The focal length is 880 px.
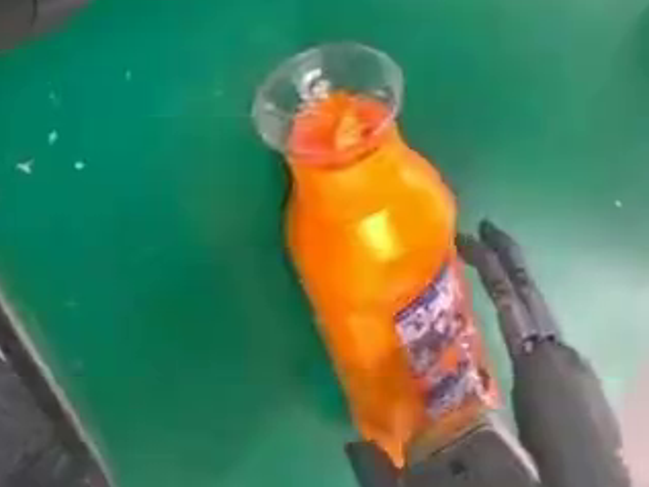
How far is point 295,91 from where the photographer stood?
356 millimetres

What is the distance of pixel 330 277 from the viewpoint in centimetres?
39.4

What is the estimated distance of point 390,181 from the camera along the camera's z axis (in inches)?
14.77

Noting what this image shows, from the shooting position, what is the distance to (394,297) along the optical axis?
394 mm

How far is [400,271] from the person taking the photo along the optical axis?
390 millimetres

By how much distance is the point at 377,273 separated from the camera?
1.271 ft
